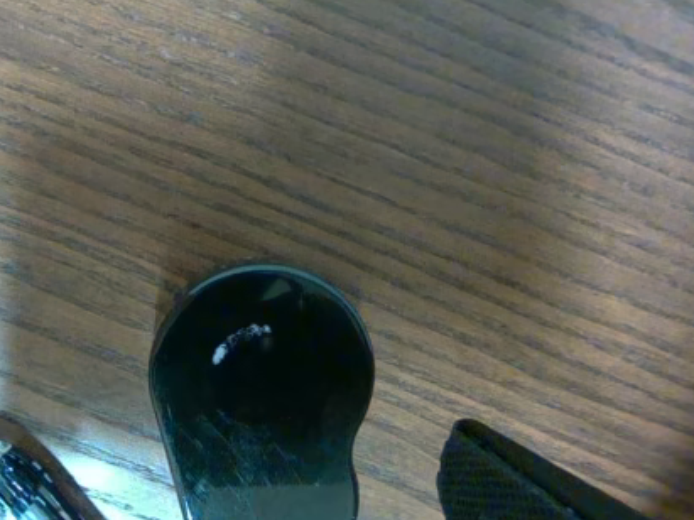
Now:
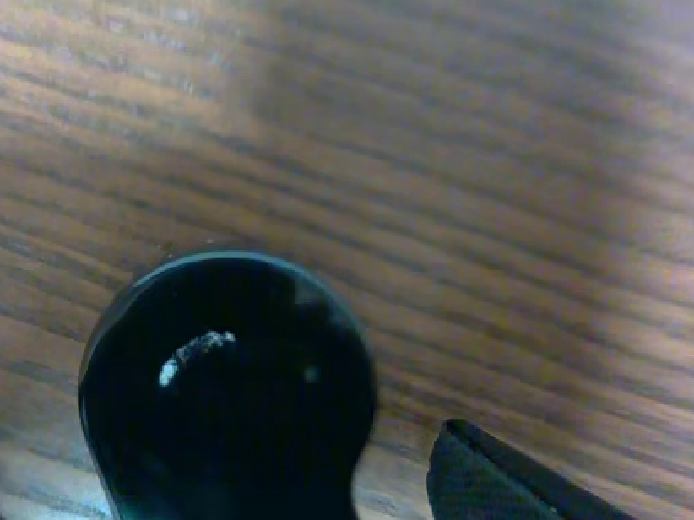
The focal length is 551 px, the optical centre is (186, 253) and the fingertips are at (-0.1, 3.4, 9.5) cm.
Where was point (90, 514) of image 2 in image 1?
[140, 470]
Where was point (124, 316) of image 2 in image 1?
[182, 313]
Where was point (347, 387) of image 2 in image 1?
[351, 374]
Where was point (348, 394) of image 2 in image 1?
[352, 379]
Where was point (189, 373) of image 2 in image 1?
[236, 355]
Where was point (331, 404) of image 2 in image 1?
[339, 386]
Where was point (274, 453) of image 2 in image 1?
[294, 420]
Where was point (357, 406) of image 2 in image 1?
[358, 389]
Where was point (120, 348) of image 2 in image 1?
[181, 336]
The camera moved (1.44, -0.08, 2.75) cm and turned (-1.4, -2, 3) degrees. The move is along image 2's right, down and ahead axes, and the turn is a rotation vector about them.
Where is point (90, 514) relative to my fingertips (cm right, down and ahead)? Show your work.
Match in image 1: (140, 470)
Lens distortion: small
Corrected for the turn = (140, 470) rotated by (1.4, 2, -3) degrees = (171, 456)
Shift in x = 171 - 90 = 81 px
Pixels from centre = 171 - 186 = -15 px
Depth = (focal length * move right - pixels from centre * move ahead) / shift = (551 * 1.44 - (-15) * 2.75) / 81 = (793.44 - (-41.25)) / 81 = 834.69 / 81 = 10.3 cm
Right of the camera = (x - centre x) * depth / focal length = (90 - 186) * 10.3 / 551 = -1.8 cm
Down from the camera = (y - centre y) * depth / focal length = (514 - 253) * 10.3 / 551 = 4.9 cm
Offset = (right, down, depth) - fingertips = (-1.8, 4.9, 10.3) - (-0.1, 3.4, 9.5) = (-1.7, 1.5, 0.8) cm
Between the fingers? maybe
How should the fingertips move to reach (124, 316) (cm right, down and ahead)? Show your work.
Match in image 1: (182, 313)
Lens distortion: small
Corrected for the turn = (182, 313) rotated by (1.4, 2, -3) degrees = (204, 299)
Shift in x = 204 - 124 = 80 px
Pixels from centre = 204 - 186 = 18 px
Depth = (focal length * move right - pixels from centre * move ahead) / shift = (551 * 1.44 - 18 * 2.75) / 80 = (793.44 - 49.5) / 80 = 743.94 / 80 = 9.3 cm
Right of the camera = (x - centre x) * depth / focal length = (124 - 186) * 9.3 / 551 = -1.0 cm
Down from the camera = (y - centre y) * depth / focal length = (316 - 253) * 9.3 / 551 = 1.1 cm
Offset = (right, down, depth) - fingertips = (-1.0, 1.1, 9.3) - (-0.1, 3.4, 9.5) = (-0.9, -2.3, -0.2) cm
Between the fingers? no
